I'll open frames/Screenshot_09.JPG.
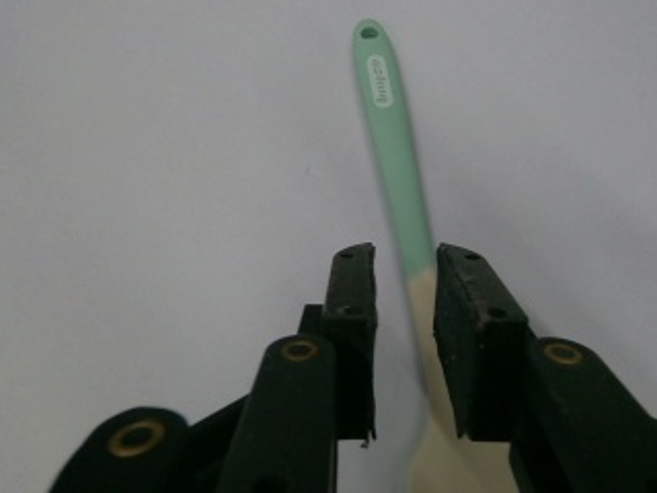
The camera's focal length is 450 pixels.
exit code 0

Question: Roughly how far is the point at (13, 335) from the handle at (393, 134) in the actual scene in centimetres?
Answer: 14.7

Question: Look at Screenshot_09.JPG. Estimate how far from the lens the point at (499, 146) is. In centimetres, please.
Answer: 15.9

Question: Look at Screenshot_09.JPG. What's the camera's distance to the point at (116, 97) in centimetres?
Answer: 18.4

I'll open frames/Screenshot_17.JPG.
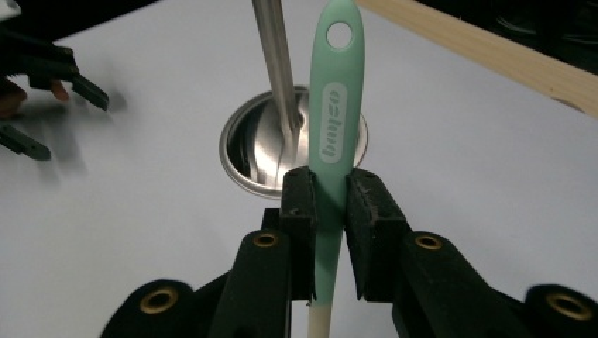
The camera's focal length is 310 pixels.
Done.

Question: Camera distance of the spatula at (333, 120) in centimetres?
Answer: 8.9

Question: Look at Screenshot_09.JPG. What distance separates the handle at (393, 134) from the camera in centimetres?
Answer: 16.1

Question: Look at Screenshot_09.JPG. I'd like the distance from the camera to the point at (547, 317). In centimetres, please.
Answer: 13.8

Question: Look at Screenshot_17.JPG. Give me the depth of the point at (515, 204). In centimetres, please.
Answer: 24.4

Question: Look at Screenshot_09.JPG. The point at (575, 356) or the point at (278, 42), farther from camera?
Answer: point at (278, 42)

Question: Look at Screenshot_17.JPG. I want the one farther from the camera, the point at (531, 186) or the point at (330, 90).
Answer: point at (531, 186)

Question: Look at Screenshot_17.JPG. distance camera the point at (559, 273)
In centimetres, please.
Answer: 21.3

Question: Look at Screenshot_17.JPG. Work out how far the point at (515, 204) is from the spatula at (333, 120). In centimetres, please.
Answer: 23.1

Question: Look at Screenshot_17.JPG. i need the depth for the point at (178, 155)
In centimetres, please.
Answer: 31.2

